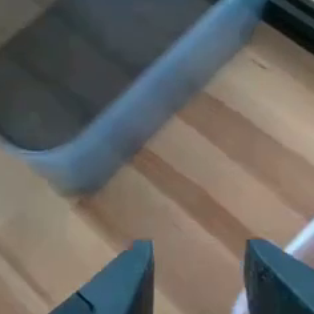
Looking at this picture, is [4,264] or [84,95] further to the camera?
[84,95]

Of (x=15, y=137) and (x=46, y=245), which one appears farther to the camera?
(x=15, y=137)

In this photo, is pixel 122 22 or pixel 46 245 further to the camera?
pixel 122 22

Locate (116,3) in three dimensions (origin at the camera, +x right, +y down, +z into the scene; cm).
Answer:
(-2.8, -10.8, 31.3)

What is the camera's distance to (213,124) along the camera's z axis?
27.5 centimetres

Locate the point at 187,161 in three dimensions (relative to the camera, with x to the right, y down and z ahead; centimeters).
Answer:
(1.8, 0.3, 26.5)

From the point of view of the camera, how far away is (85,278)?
0.237 m

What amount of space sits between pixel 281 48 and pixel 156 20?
88 millimetres

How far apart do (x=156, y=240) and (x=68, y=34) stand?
0.156m

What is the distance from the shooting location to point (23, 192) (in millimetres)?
257

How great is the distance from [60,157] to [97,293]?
0.118m

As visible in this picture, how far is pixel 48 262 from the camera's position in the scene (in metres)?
0.241

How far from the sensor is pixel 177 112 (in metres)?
0.276

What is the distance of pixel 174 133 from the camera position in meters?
0.272

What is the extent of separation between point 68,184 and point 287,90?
0.503 ft

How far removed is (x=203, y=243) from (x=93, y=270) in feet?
0.209

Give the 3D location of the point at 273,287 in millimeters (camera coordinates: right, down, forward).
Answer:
(23, 26, 83)

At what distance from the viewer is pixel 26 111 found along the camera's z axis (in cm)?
28.0

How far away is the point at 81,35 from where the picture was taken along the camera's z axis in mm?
303

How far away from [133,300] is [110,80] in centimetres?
22.9

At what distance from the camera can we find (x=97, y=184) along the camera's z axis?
9.94 inches

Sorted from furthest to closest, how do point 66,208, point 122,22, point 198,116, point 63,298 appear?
1. point 122,22
2. point 198,116
3. point 66,208
4. point 63,298

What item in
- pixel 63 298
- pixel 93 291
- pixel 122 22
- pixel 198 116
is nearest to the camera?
pixel 93 291
